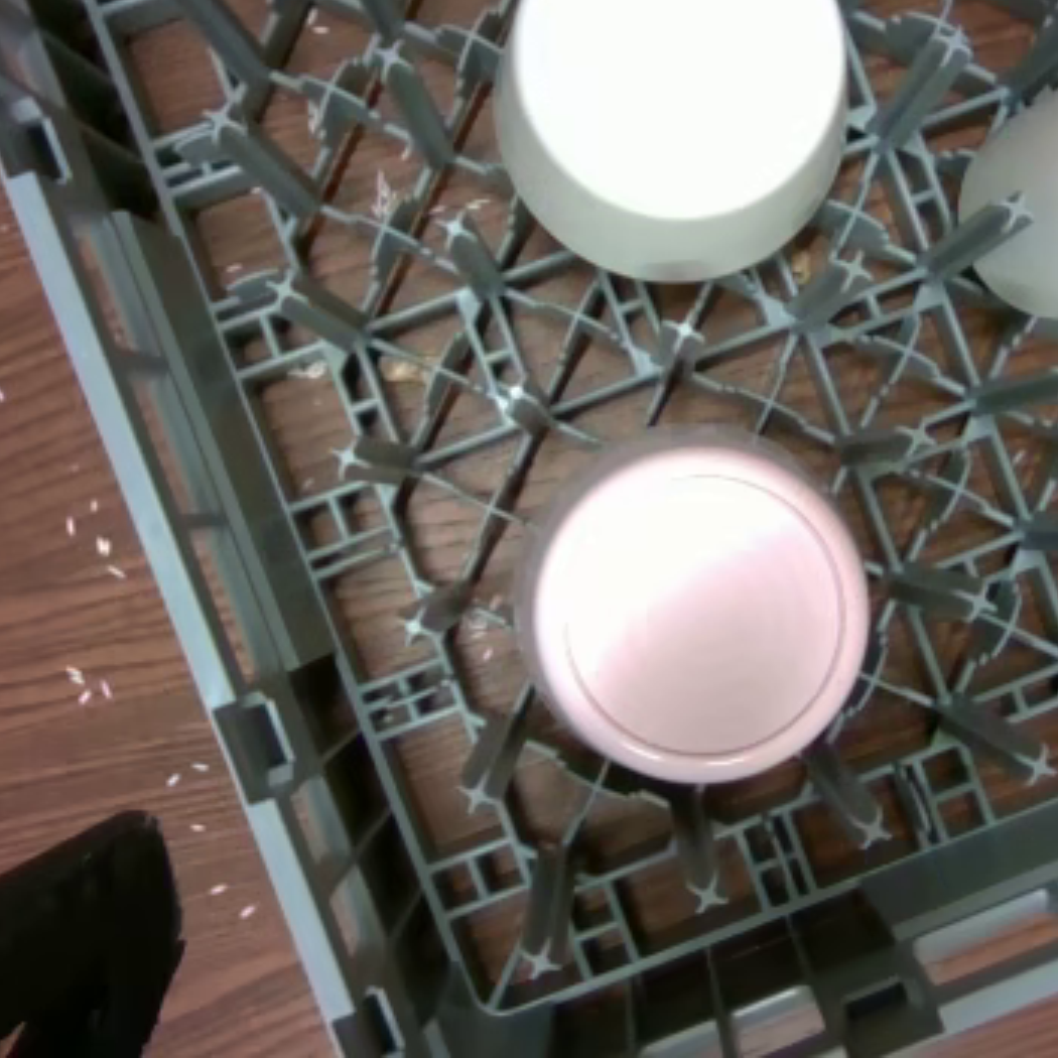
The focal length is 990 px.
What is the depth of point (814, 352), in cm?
36.4
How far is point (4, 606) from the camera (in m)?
0.374
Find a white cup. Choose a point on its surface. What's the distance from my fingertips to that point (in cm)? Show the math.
Where the fingertips would meet: pixel (636, 870), depth: about 9.5 cm
White cup: pixel (669, 101), depth: about 28.1 cm
Forward = object depth - fingertip depth = 28.1 - 9.5 = 18.6 cm
Right of the fingertips: about 0.9 cm
Down from the fingertips: about -15.2 cm
Total distance = sqrt(forward^2 + right^2 + down^2) = sqrt(18.6^2 + 0.9^2 + (-15.2)^2) = 24.0 cm
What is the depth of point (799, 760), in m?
0.367
